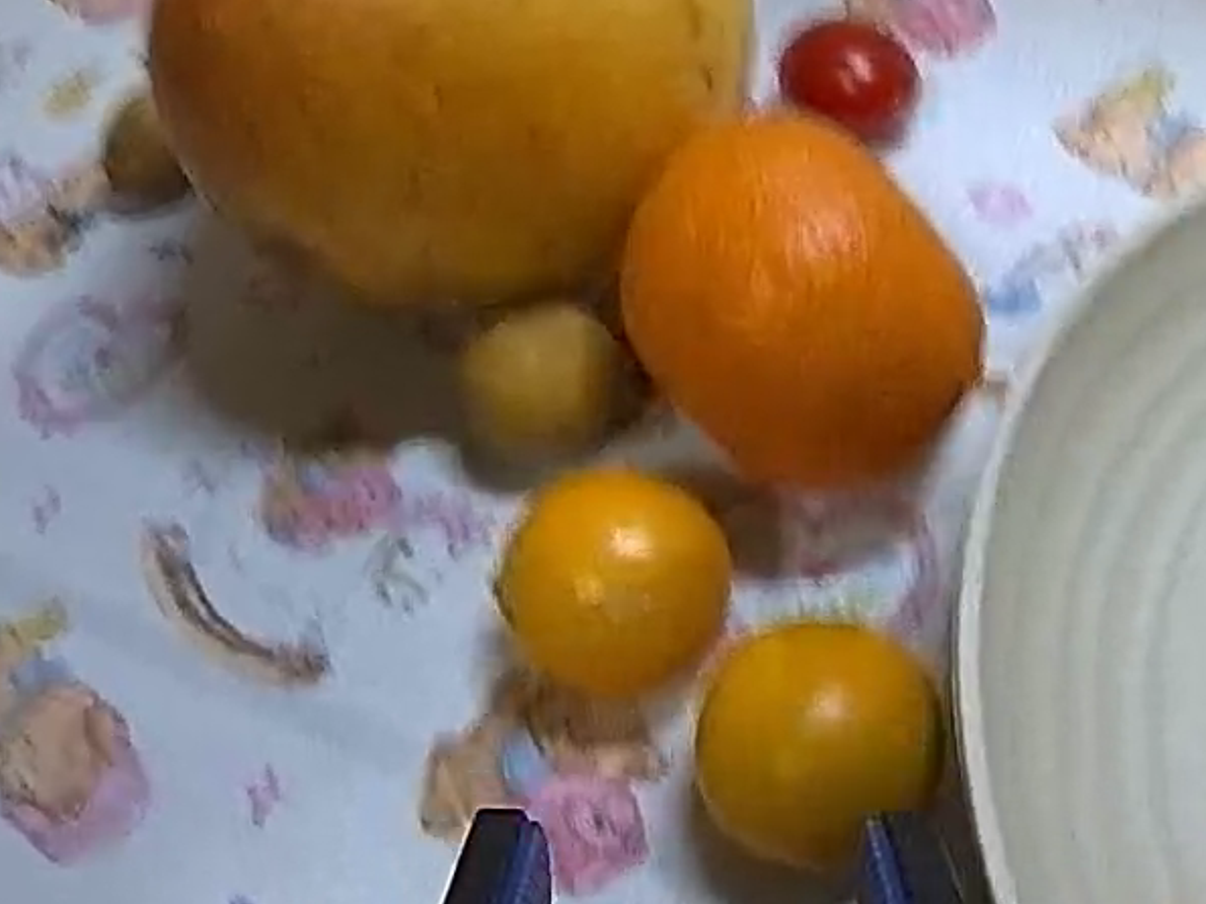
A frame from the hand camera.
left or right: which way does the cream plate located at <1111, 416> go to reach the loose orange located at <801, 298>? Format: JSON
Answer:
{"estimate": "left"}
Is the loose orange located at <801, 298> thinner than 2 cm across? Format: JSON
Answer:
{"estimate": false}
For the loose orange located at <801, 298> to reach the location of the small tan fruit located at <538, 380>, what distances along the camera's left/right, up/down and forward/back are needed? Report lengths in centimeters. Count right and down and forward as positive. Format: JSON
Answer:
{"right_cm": -3.4, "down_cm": 0.7, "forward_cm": 2.2}
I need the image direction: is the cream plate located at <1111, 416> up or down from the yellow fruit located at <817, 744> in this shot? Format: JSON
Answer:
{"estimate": "up"}
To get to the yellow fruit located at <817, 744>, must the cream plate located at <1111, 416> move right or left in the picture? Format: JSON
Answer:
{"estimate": "left"}
